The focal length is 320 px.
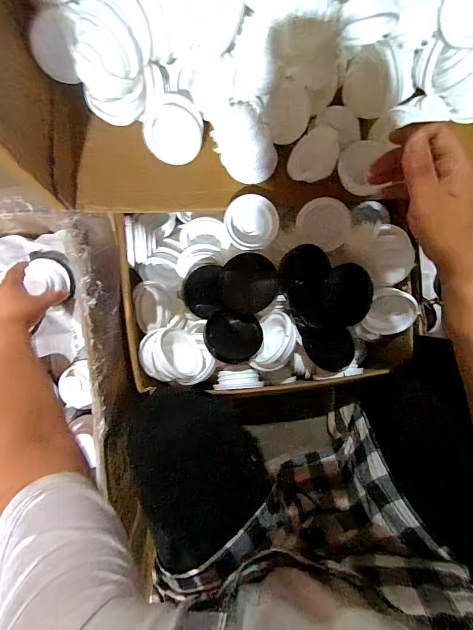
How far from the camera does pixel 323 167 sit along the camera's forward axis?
1.569 feet

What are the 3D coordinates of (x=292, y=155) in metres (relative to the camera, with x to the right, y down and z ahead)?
(0.088, -0.251, 0.495)

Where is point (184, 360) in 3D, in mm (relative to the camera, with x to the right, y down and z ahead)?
(-83, 72, 501)

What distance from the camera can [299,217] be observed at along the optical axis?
0.503 metres

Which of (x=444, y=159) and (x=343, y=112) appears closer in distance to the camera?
(x=444, y=159)

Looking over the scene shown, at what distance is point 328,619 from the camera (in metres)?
0.242

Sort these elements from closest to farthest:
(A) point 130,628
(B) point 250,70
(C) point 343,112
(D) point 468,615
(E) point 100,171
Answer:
1. (A) point 130,628
2. (D) point 468,615
3. (B) point 250,70
4. (C) point 343,112
5. (E) point 100,171

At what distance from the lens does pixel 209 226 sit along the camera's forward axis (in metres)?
0.548

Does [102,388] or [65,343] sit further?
[65,343]

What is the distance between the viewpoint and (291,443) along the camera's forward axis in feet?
2.726

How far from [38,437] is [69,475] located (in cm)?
7.0

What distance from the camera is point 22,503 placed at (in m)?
0.272

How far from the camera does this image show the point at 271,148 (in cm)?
48.7

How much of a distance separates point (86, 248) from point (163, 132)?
210 millimetres

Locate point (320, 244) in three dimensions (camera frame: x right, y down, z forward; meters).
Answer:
(0.133, -0.113, 0.502)

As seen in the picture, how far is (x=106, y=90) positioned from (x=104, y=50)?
0.044 metres

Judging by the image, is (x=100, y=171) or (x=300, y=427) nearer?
(x=100, y=171)

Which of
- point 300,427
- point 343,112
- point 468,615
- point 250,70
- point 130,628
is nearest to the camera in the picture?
point 130,628

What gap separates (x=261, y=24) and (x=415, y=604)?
0.625 meters

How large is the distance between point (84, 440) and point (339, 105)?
2.166 feet

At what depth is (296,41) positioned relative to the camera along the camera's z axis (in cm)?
39.9

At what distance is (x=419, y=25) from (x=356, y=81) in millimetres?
108

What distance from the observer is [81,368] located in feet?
1.807
